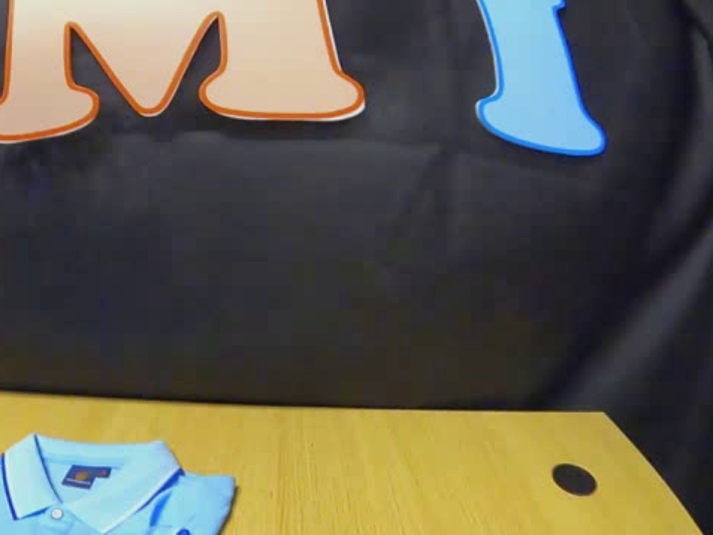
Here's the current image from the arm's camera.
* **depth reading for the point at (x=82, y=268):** 413mm.
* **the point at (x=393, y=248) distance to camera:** 472mm.
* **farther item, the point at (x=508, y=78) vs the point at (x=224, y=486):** The point at (x=508, y=78).
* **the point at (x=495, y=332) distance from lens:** 526mm.
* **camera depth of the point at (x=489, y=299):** 510mm.
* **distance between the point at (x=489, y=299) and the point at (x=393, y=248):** 128mm.
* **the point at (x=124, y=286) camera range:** 429mm.
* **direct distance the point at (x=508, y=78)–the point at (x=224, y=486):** 527mm.
